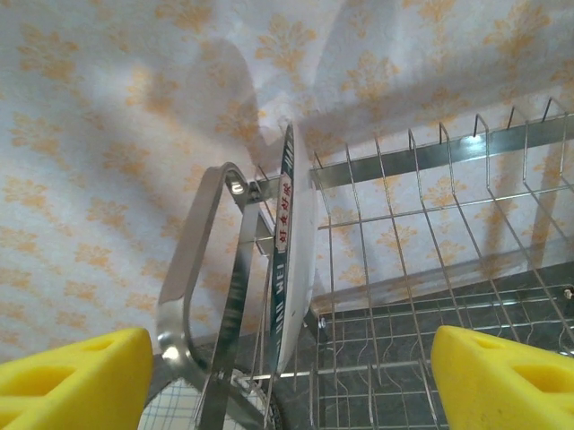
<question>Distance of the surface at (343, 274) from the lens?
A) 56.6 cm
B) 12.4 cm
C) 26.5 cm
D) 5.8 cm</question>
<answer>A</answer>
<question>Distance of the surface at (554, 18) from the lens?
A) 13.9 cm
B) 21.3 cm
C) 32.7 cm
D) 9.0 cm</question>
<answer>C</answer>
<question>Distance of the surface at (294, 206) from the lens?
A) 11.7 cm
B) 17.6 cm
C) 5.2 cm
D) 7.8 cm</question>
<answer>B</answer>
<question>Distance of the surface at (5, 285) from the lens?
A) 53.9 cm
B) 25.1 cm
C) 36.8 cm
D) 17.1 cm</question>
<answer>A</answer>
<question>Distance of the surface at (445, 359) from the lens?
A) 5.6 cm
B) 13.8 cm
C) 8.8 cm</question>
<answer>C</answer>
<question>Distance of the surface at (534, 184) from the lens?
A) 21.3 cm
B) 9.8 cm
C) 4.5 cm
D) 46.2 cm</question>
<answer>D</answer>
